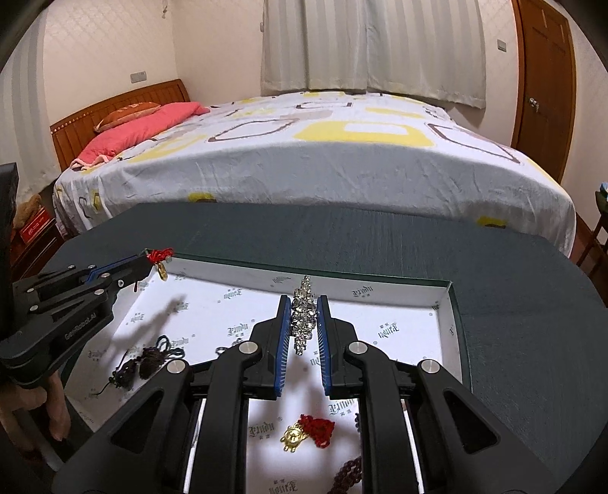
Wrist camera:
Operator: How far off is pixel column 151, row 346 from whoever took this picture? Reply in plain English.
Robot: About 17.9 cm.
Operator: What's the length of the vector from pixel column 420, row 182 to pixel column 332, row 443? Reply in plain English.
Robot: It comes to 36.5 cm.
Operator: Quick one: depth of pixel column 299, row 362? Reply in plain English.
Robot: It's about 16.8 cm away.
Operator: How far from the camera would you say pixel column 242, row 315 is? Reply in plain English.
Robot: The depth is 20.6 cm.
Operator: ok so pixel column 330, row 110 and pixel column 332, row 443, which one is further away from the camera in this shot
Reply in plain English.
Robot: It would be pixel column 330, row 110.
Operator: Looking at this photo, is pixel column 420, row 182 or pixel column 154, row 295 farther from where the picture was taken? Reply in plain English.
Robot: It would be pixel column 420, row 182.
